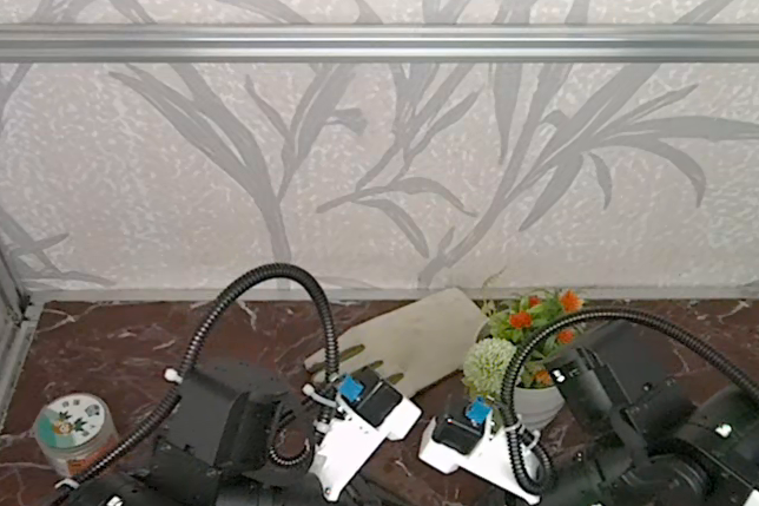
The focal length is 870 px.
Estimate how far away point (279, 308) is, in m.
1.246
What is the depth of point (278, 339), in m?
1.207
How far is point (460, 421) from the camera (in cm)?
61.3
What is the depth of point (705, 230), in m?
1.214
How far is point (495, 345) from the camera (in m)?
0.961
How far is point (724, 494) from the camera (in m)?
0.517
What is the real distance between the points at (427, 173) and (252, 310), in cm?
31.5
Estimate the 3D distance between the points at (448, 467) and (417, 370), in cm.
51.6
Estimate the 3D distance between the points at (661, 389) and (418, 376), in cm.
57.5
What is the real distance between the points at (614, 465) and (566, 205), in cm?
65.2
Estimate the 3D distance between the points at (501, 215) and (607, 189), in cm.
14.4
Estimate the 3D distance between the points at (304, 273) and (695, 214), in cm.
78.5
